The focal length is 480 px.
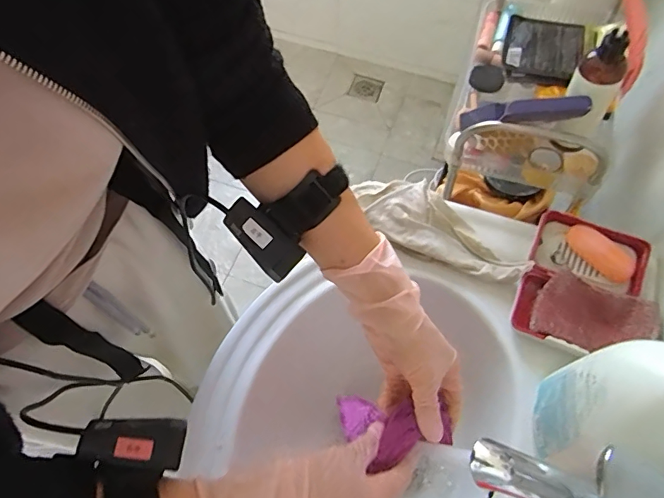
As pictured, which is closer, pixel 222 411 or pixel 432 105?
pixel 222 411

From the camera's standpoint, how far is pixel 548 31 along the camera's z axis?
71.7 cm

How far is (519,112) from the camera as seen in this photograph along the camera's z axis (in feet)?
1.797

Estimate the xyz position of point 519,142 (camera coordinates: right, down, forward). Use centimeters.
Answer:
(25.8, -14.7, 66.6)

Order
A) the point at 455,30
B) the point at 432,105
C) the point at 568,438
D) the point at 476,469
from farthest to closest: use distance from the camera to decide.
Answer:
the point at 432,105
the point at 455,30
the point at 568,438
the point at 476,469

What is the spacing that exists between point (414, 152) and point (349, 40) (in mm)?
494

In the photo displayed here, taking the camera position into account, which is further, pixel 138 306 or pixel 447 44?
pixel 447 44

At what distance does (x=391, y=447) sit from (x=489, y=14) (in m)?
0.656

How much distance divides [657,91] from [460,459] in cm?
66.2

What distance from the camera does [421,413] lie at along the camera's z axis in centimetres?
41.2

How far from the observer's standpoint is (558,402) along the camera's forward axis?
1.426 feet

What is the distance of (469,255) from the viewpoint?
571 millimetres

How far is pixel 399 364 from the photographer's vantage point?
406 millimetres

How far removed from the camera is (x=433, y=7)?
1.505 metres

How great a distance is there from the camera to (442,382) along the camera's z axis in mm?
430

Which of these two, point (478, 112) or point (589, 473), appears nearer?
point (589, 473)

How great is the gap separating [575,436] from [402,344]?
15.7cm

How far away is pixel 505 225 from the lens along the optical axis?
587mm

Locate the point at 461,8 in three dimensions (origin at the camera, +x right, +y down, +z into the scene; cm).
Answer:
(38.5, -71.7, 143.7)

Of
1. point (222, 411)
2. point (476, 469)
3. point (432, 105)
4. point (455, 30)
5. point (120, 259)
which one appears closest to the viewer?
point (476, 469)

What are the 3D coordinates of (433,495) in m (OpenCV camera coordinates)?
(0.118, 0.289, 0.563)

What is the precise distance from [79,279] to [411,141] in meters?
1.389

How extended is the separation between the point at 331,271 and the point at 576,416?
0.765 ft
